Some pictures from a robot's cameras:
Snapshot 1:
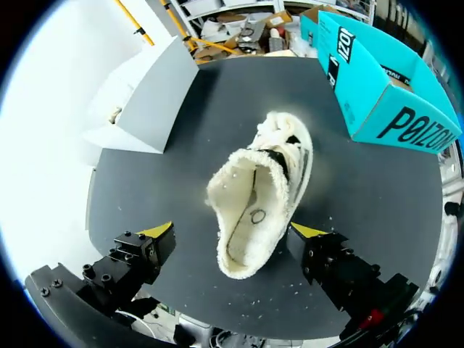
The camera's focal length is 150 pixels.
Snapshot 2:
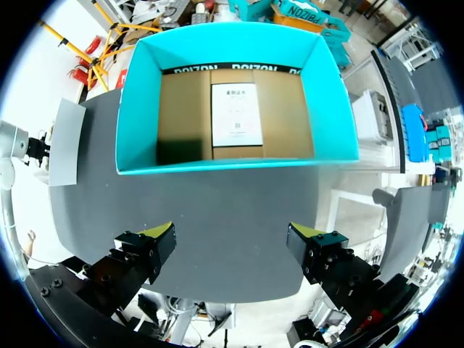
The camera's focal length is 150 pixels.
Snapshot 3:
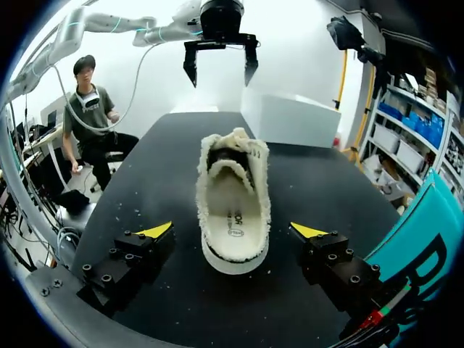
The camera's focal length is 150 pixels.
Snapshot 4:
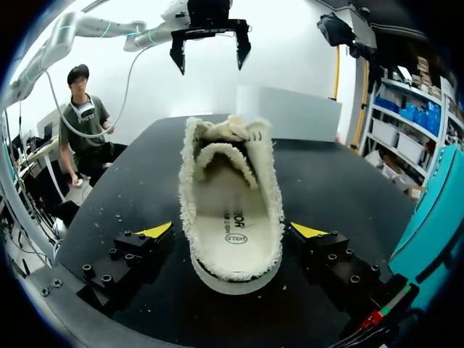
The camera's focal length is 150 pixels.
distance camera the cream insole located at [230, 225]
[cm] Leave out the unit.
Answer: 12
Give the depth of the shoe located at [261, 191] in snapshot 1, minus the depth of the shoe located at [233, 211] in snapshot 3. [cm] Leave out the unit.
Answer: 5
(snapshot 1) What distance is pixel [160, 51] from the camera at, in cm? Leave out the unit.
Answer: 31
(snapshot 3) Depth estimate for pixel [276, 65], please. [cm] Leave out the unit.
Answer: 126
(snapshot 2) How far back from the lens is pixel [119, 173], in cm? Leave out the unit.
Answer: 19
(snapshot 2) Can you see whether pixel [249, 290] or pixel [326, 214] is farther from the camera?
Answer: pixel [326, 214]
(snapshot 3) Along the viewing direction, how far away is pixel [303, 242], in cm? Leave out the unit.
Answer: 8
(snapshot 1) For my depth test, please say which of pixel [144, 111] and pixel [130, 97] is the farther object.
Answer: pixel [144, 111]
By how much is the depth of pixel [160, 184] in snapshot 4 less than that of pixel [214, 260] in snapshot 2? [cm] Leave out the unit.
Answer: 14
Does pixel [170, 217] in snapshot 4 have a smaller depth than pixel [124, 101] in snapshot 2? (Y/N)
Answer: Y.
